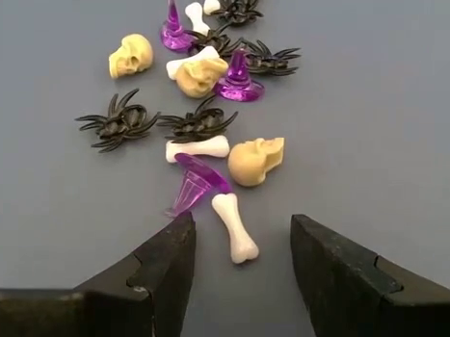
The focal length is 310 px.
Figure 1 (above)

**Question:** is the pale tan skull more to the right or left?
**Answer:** left

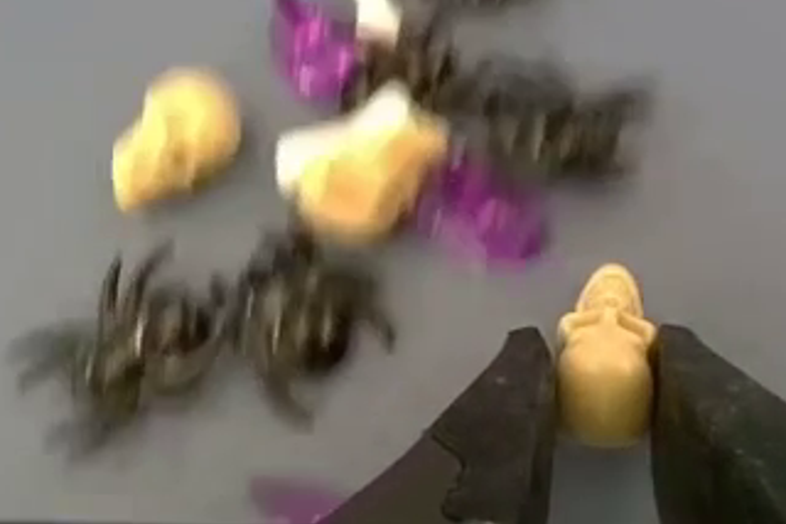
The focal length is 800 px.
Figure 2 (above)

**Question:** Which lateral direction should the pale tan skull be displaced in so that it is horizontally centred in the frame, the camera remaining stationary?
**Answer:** left

